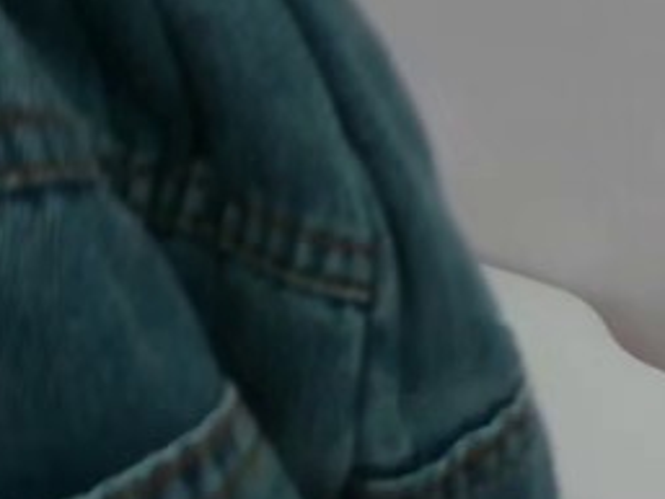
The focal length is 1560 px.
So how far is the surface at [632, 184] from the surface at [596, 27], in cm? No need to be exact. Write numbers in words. Five centimetres.
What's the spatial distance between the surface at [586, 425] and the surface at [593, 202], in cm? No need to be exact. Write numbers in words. Nine centimetres.
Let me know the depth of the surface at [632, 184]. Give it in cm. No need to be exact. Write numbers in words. Forty-eight centimetres.
